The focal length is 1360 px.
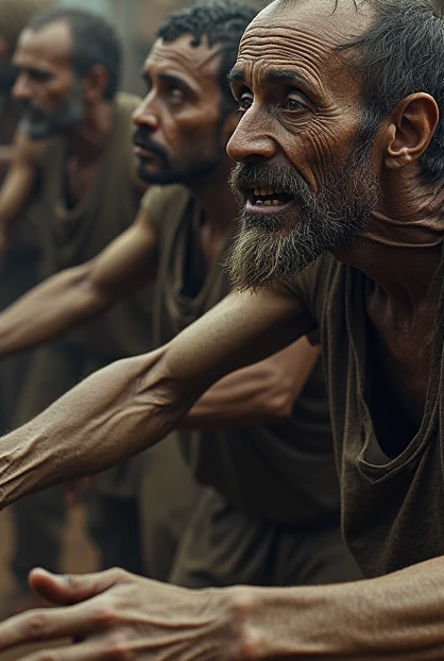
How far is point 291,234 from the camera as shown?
2.03 meters

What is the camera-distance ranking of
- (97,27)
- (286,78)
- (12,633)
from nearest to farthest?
(12,633)
(286,78)
(97,27)

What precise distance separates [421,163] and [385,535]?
1.89 ft

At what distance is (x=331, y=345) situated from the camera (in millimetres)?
2221

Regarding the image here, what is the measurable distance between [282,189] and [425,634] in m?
0.76

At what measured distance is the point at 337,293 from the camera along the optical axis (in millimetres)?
2213

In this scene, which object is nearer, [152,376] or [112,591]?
[112,591]

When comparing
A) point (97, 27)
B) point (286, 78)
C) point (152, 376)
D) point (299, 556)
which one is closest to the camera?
point (286, 78)

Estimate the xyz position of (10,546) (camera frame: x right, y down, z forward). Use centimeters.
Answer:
(-92, 94, 586)

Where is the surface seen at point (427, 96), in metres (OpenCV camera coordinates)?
(0.30, -0.34, 1.98)

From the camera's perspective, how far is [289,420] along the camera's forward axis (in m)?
2.98

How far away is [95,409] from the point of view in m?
2.28

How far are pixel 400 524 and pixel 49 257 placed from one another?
2.82 meters

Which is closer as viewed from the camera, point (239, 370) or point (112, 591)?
point (112, 591)

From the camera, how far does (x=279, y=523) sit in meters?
3.15

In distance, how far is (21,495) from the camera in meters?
2.13

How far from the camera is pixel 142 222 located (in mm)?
3345

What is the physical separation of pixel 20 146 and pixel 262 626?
11.4ft

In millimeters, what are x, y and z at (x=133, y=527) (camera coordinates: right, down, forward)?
(-302, 672, 4620)

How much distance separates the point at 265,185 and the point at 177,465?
1798 mm

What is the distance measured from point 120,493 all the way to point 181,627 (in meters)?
2.99

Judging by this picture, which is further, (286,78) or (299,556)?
(299,556)

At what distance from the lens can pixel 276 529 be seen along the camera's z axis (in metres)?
3.16
